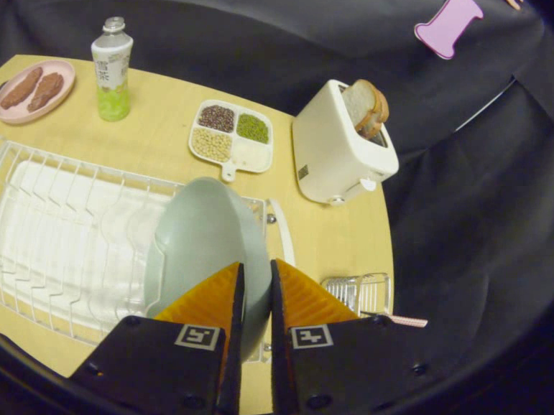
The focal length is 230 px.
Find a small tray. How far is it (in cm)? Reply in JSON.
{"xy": [251, 153], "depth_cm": 46.1}
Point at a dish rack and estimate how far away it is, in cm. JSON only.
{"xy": [66, 216], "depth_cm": 24.0}
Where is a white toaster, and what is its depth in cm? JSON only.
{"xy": [343, 162], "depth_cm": 35.6}
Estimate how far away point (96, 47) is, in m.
0.215
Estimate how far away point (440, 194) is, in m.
0.663
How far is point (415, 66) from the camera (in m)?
0.480
